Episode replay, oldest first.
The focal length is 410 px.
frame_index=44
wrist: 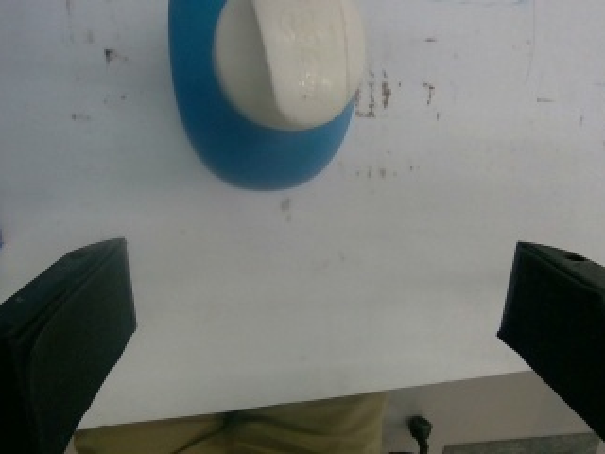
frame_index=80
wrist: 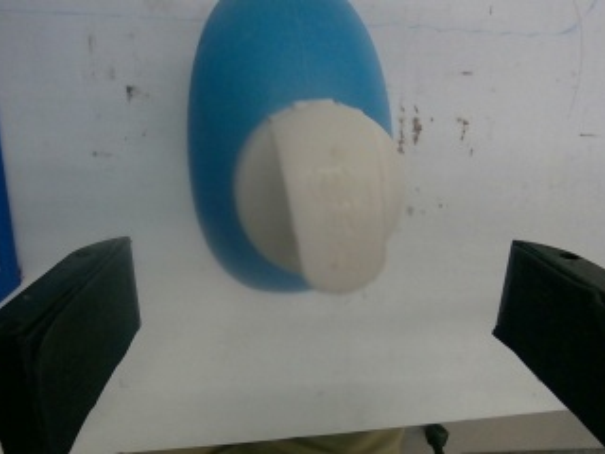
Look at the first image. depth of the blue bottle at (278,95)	78 millimetres
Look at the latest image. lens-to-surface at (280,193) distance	70 millimetres
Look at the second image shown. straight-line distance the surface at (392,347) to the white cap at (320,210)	275 millimetres
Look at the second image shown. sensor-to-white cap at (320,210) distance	69 millimetres
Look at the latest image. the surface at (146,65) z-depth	231 millimetres
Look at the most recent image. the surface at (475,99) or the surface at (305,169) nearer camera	The surface at (305,169)
